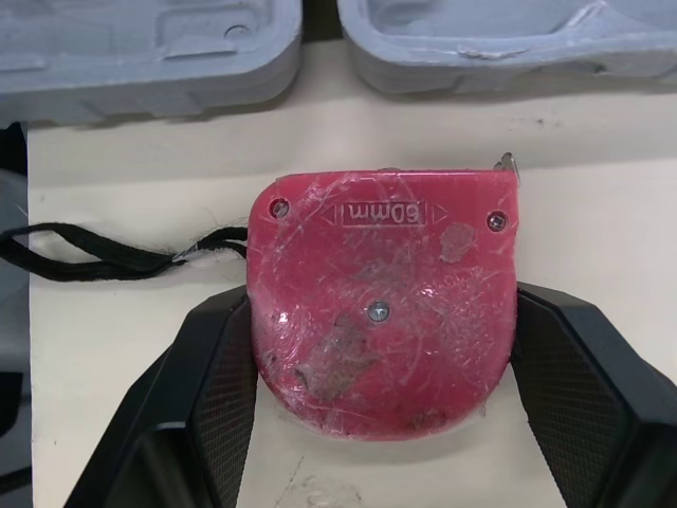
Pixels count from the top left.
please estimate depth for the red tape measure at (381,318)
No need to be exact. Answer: 0.08 metres
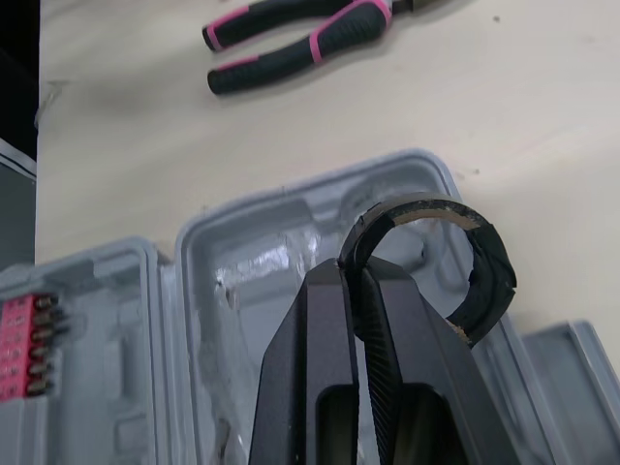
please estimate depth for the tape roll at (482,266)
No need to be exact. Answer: 0.10 metres
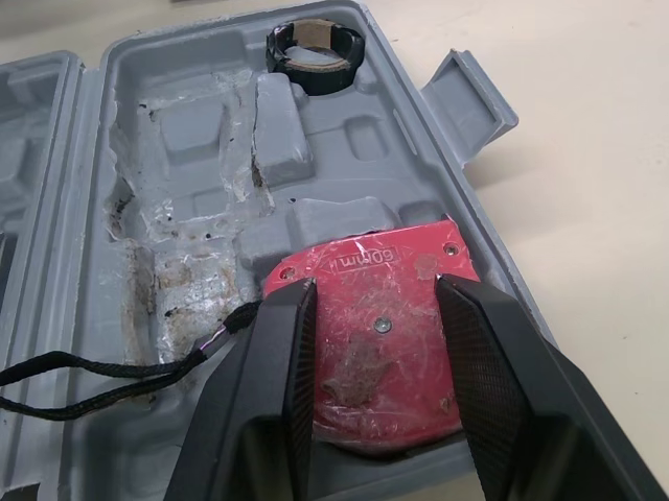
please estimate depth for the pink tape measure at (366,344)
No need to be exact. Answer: 0.10 metres
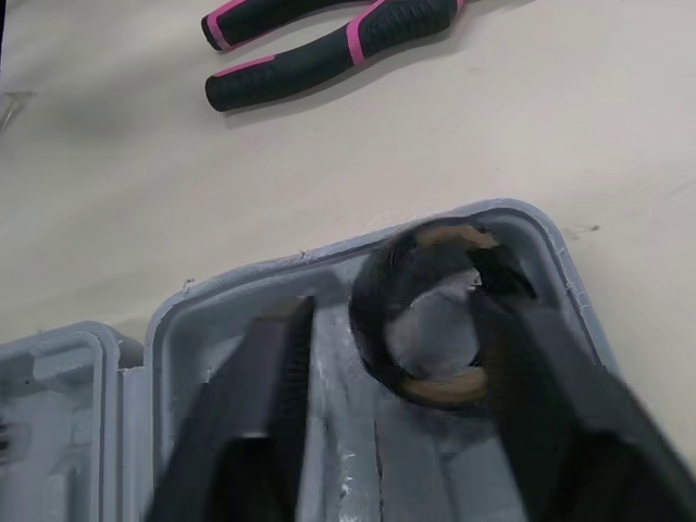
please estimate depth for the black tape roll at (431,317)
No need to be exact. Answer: 0.12 metres
